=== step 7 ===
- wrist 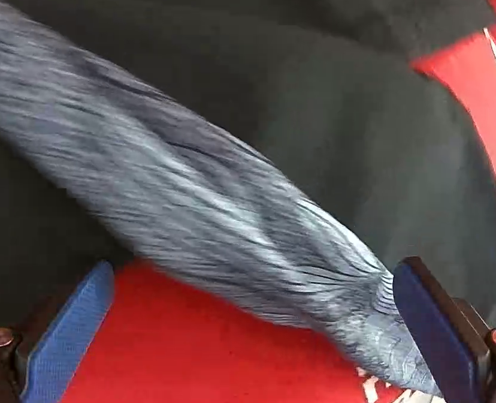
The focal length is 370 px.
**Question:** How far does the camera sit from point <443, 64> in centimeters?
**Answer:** 21.4 cm

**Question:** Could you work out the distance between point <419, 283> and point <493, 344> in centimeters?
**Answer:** 3.2 cm

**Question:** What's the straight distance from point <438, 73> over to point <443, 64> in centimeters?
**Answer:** 1.2 cm

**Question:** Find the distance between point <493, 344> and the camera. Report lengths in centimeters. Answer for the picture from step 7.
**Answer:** 6.8 cm

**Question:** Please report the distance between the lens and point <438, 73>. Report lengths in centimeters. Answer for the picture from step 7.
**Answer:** 21.1 cm

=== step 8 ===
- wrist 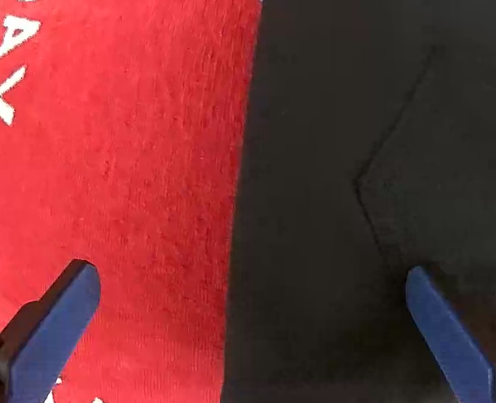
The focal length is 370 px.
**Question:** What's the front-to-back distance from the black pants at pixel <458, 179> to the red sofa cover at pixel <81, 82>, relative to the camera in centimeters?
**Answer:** 6.9 cm

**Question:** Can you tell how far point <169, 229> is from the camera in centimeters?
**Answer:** 16.6 cm

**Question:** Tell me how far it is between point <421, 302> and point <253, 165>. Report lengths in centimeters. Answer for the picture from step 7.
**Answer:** 6.6 cm

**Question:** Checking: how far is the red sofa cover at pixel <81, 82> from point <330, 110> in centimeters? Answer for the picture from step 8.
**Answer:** 13.5 cm

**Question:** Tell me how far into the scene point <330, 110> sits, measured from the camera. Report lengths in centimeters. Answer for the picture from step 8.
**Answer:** 11.3 cm

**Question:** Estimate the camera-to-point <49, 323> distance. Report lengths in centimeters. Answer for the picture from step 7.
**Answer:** 7.7 cm

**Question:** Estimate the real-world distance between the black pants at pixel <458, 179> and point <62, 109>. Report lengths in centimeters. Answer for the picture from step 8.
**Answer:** 18.6 cm

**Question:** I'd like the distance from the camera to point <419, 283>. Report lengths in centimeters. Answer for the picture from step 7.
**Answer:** 9.7 cm

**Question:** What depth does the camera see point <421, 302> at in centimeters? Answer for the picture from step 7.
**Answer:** 9.4 cm

